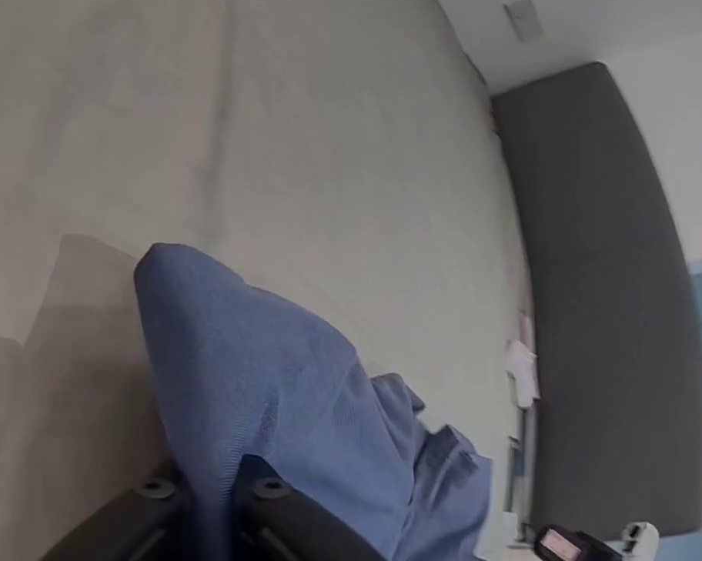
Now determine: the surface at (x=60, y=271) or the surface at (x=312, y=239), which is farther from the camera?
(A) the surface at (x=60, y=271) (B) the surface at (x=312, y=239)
B

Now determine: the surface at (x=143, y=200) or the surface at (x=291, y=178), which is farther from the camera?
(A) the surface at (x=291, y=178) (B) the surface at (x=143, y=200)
A

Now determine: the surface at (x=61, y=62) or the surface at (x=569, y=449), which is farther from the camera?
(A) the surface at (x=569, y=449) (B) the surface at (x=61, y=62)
A

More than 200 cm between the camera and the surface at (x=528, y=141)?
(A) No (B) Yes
A

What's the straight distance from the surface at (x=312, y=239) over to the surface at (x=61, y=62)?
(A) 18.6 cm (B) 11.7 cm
A

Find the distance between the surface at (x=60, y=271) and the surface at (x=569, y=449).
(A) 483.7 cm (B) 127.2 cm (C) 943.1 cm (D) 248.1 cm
B

